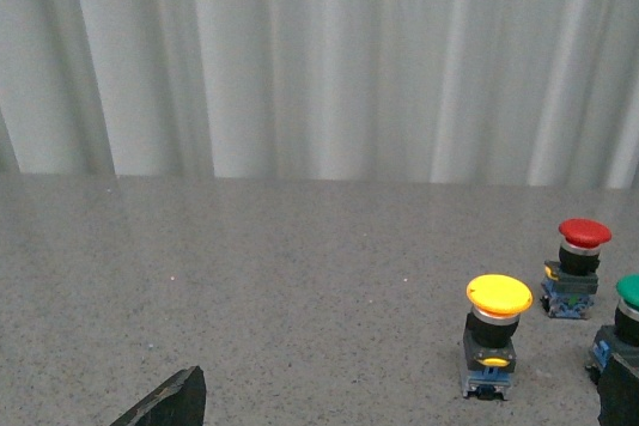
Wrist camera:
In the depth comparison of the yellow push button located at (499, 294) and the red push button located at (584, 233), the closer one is the yellow push button.
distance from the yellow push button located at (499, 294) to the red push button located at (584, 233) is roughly 5 inches
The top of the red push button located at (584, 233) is 3 inches above the tabletop.
